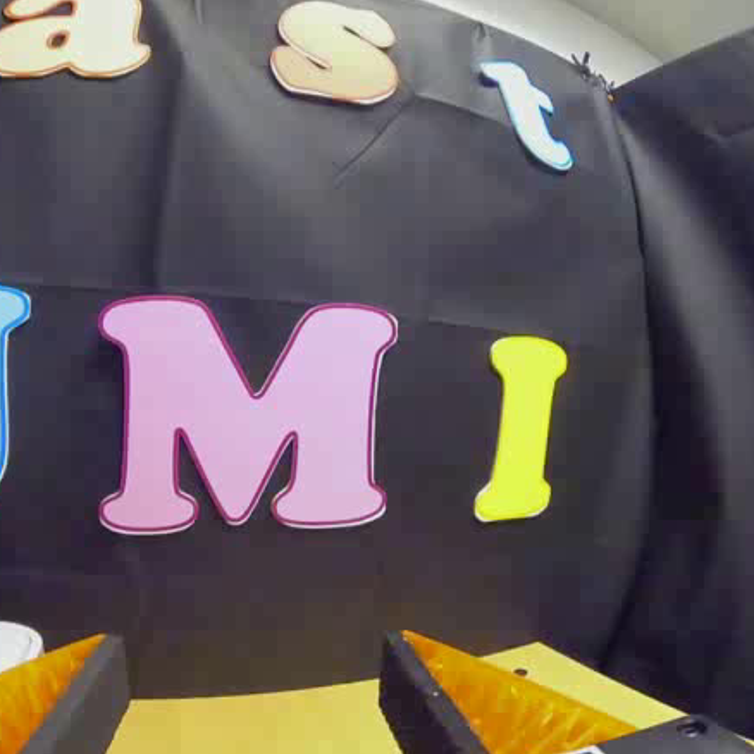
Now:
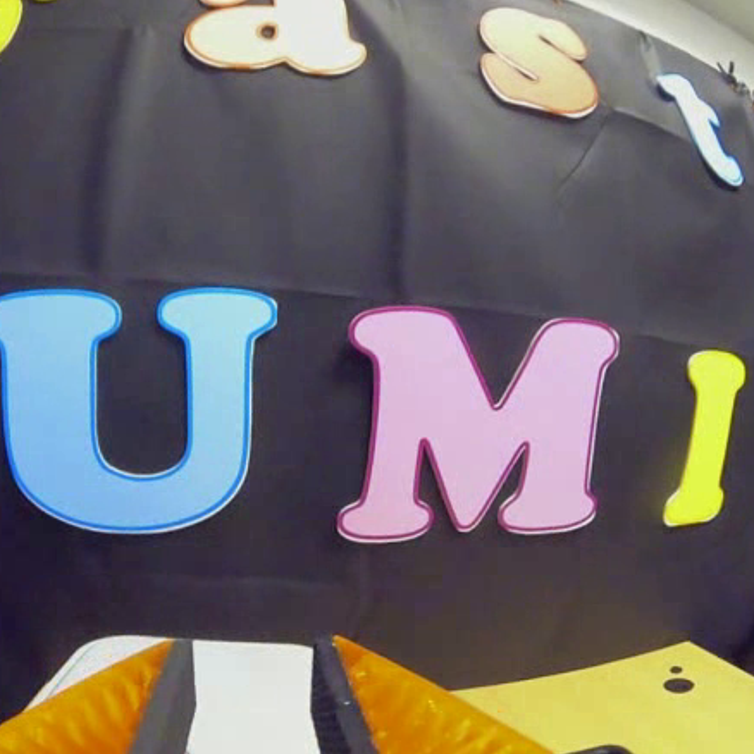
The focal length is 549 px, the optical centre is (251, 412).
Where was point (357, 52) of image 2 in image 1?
[141, 53]
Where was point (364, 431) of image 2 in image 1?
[118, 421]
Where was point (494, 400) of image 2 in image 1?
[254, 388]
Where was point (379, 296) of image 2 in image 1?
[131, 287]
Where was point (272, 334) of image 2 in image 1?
[26, 328]
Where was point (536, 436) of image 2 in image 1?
[304, 425]
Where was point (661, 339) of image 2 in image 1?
[457, 326]
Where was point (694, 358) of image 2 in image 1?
[498, 345]
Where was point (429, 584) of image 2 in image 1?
[209, 579]
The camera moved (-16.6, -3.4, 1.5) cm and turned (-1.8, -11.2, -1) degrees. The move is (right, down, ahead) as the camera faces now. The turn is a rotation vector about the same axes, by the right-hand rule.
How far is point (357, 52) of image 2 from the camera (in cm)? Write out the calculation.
Same point in image 1: (141, 53)
Lens distortion: too large to triangulate
Estimated depth ≈ 58.6 cm
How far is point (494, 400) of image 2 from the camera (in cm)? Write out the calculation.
Same point in image 1: (254, 388)
Lens distortion: too large to triangulate
Estimated depth ≈ 63.7 cm
